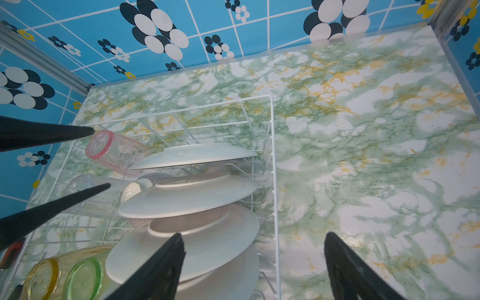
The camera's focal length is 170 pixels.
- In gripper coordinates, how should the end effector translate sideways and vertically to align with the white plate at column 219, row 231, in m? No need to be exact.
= 0.04 left, 0.09 down
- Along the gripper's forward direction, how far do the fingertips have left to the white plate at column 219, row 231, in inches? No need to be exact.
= 3
